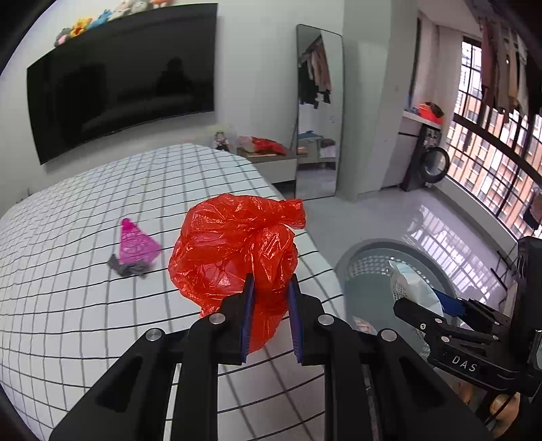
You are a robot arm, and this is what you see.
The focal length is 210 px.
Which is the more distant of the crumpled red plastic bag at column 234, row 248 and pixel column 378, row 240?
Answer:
Pixel column 378, row 240.
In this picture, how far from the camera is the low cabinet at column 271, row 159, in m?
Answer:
1.414 m.
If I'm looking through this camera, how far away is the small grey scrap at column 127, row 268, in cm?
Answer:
23.2 cm.
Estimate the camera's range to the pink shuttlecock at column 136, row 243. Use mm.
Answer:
238 mm.
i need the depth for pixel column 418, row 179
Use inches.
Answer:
80.0 in.
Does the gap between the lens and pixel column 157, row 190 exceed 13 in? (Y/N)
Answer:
Y.
